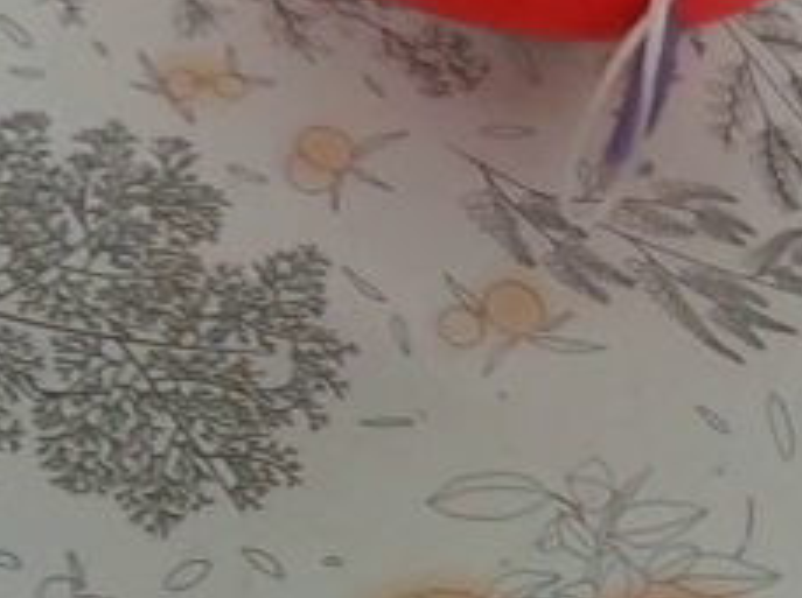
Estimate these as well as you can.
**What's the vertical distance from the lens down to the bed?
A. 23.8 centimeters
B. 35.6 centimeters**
A

